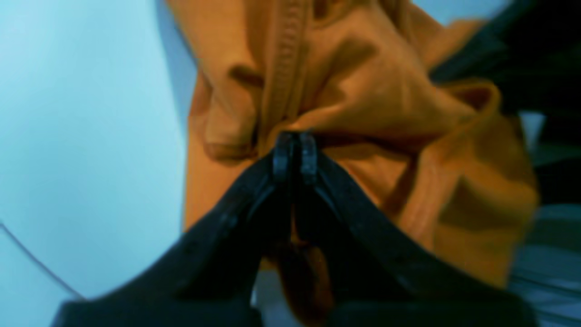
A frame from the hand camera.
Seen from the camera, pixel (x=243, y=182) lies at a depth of 3.3 inches.
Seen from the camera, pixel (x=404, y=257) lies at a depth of 2.2 inches.
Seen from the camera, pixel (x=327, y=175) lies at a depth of 3.3 inches.
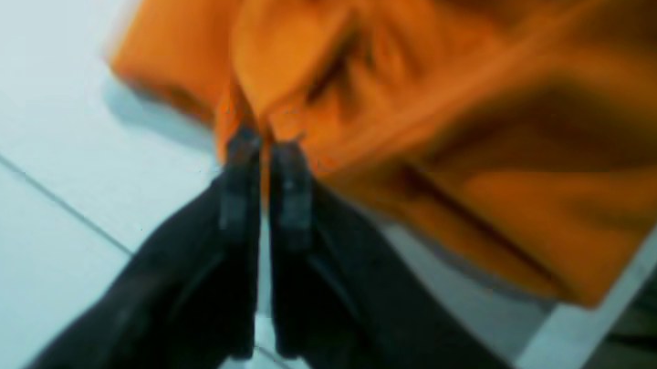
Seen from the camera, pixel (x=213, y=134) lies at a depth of 6.9 inches.
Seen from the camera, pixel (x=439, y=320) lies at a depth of 2.7 inches.
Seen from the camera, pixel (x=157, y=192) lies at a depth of 6.7 inches.
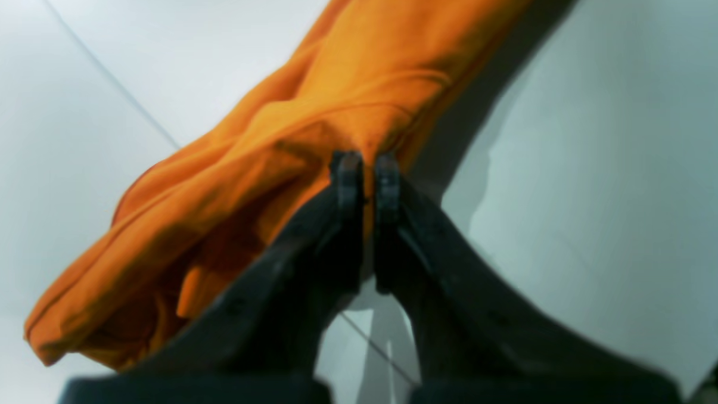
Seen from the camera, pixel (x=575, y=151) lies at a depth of 6.8 inches.
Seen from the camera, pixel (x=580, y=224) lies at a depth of 6.7 inches.
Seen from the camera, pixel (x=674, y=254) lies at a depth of 6.3 inches.
